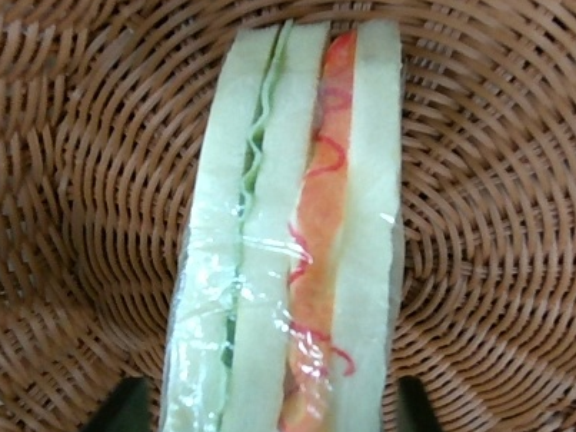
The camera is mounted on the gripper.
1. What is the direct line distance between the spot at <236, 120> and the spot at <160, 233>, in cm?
Looks like 7.7cm.
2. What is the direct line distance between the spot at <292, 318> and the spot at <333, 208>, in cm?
Looks like 2.7cm.
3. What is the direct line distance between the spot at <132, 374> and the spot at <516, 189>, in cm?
Looks like 17.2cm.
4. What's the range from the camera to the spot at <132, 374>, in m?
Around 0.240m.
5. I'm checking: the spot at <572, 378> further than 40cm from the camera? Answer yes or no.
no
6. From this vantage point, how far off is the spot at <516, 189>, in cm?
Looks like 17.8cm.
